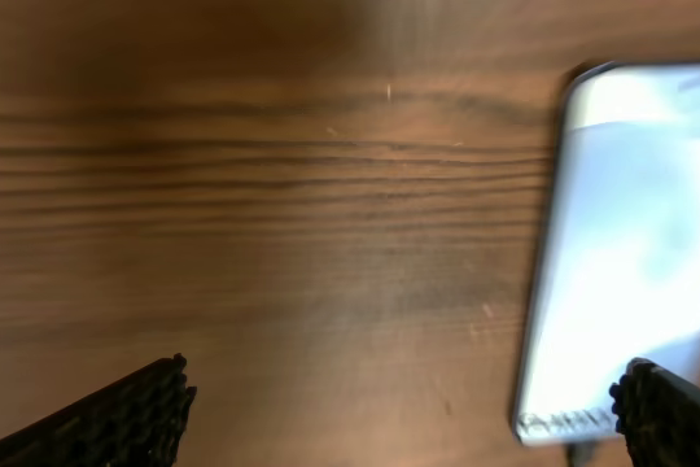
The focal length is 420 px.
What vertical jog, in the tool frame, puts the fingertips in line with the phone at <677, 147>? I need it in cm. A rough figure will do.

3 up

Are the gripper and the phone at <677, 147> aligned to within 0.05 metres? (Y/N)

N

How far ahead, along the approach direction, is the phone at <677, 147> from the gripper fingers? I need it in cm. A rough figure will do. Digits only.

8

